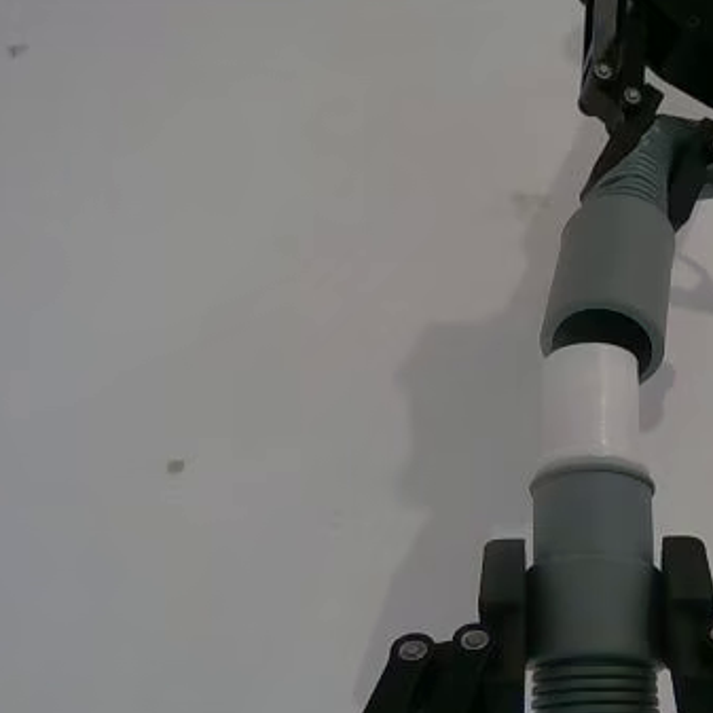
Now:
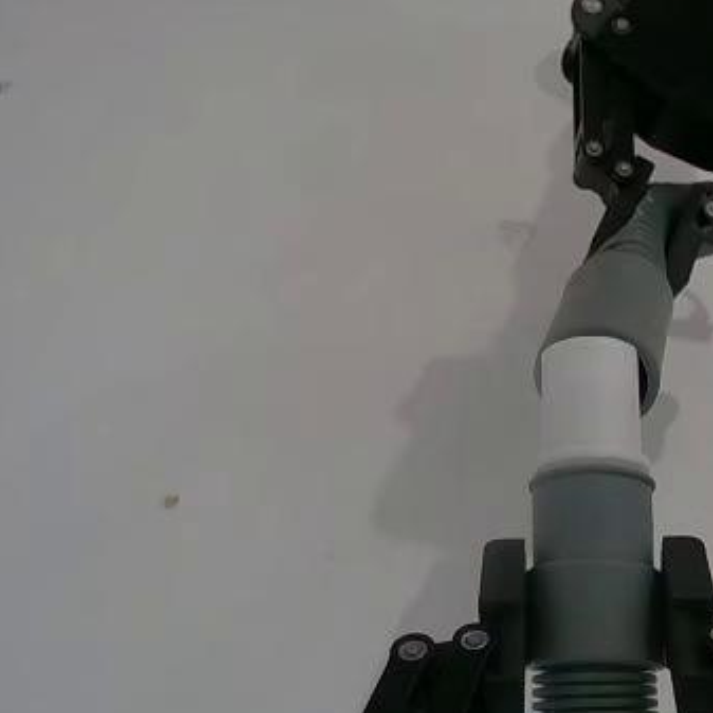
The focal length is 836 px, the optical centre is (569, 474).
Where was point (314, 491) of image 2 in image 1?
[314, 461]
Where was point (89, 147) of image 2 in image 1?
[98, 108]
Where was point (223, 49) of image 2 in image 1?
[235, 13]
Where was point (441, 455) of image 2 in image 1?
[443, 428]
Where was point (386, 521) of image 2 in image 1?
[386, 492]
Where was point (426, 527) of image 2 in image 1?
[426, 500]
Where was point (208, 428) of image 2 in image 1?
[210, 394]
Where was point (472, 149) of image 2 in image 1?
[485, 118]
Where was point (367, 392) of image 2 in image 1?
[371, 362]
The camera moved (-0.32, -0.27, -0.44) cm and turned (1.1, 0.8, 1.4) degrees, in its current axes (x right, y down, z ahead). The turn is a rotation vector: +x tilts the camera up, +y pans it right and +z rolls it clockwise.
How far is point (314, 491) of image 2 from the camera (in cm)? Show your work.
Same point in image 1: (314, 461)
Lens distortion: small
With the camera's turn undone = (314, 461) rotated by (-1.1, -0.8, -1.4) degrees = (301, 483)
Disparity in x = 301 - 314 = -13 px
Pixels from centre = 301 - 569 = -268 px
Depth = (focal length · move right - pixels from centre · move ahead) / disparity = (836 · (-0.32) - (-268) · (-0.44)) / (-13) = (-267.52 - 117.92) / (-13) = -385.44 / (-13) = 29.6 cm
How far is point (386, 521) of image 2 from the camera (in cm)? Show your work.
Same point in image 1: (386, 492)
Lens distortion: small
With the camera's turn undone = (386, 492) rotated by (-1.1, -0.8, -1.4) degrees = (374, 513)
Disparity in x = 374 - 386 = -12 px
Pixels from centre = 374 - 569 = -195 px
Depth = (focal length · move right - pixels from centre · move ahead) / disparity = (836 · (-0.32) - (-195) · (-0.44)) / (-12) = (-267.52 - 85.8) / (-12) = -353.32 / (-12) = 29.4 cm
